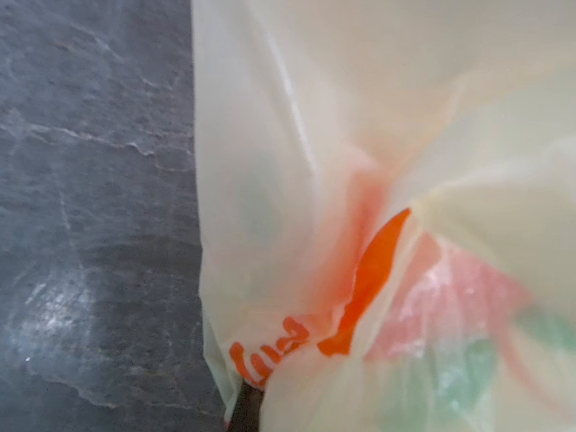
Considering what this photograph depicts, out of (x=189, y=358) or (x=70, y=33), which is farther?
(x=189, y=358)

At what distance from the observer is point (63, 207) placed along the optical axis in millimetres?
76

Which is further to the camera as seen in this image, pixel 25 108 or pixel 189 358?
pixel 189 358

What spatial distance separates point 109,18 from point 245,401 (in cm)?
8.8

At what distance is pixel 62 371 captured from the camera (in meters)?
0.081

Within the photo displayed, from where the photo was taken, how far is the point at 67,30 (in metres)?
0.071

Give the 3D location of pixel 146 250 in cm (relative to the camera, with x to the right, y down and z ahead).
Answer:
(-3.6, 0.8, 8.3)

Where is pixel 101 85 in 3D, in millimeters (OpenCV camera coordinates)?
(-44, -29, 74)

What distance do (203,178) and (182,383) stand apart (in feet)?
0.174

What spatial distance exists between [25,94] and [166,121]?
3.0 centimetres

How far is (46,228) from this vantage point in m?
0.075

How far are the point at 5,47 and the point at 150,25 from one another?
31mm

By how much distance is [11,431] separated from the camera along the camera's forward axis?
0.080 meters

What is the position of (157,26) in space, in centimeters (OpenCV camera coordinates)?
(-3.1, -4.2, 7.6)

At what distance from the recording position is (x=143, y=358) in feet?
0.286

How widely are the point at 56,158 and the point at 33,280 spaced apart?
0.091 feet

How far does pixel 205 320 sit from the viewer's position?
9.1 centimetres

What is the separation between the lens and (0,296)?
2.93 inches

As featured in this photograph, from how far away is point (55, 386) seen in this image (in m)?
0.081
